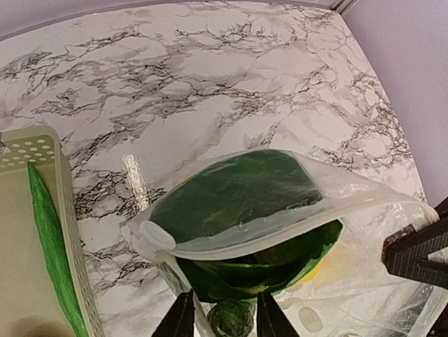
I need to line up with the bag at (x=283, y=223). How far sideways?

2.2 centimeters right

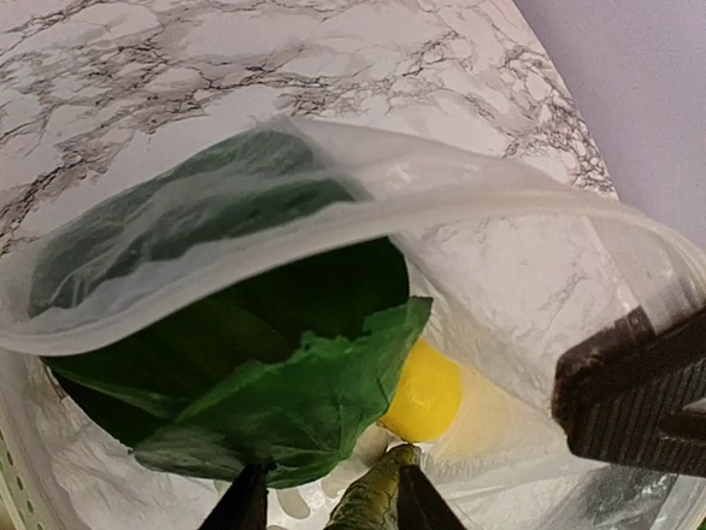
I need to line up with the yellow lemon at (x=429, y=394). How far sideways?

6.2 centimeters right

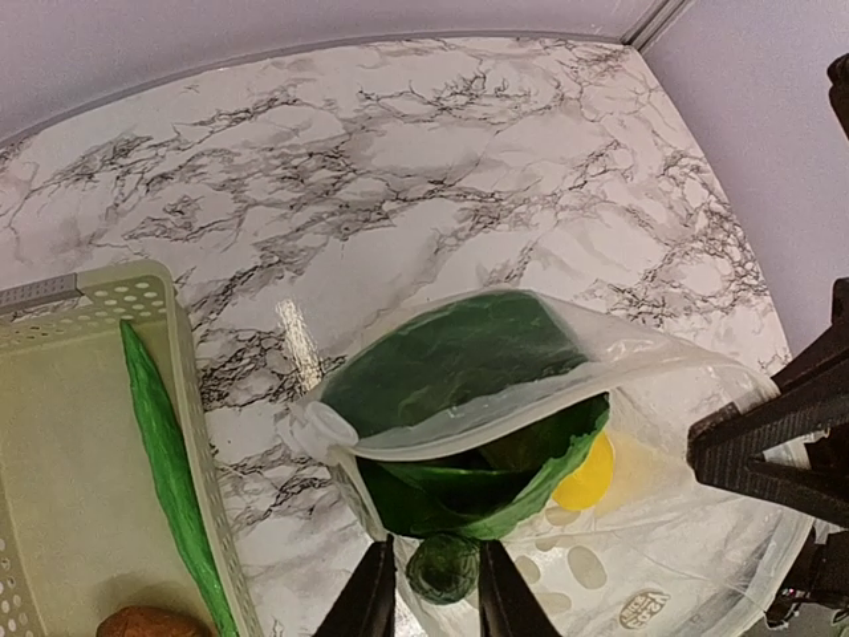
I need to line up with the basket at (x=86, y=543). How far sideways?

25.8 centimeters left

